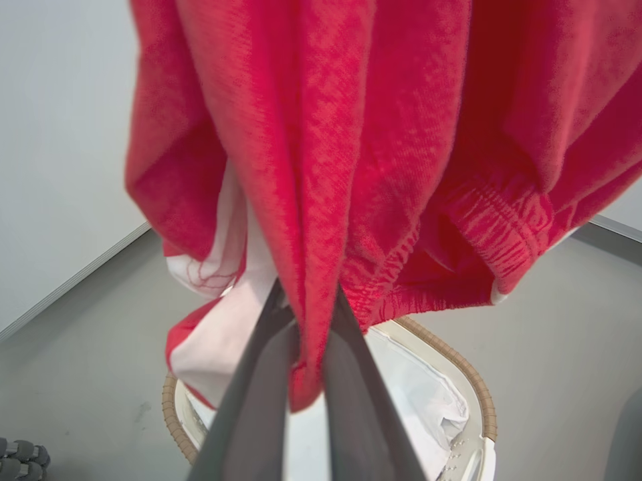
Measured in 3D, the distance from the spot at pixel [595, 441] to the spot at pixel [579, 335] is one hundred forty-seven millimetres.
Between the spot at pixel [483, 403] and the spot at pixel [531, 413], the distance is two hundred one millimetres.
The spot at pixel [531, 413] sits four hundred thirty-nine millimetres from the camera.
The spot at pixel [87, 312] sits five hundred thirty-eight millimetres from the camera.
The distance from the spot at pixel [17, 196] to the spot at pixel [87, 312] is two hundred forty-six millimetres.
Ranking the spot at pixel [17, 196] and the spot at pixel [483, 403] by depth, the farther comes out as the spot at pixel [17, 196].
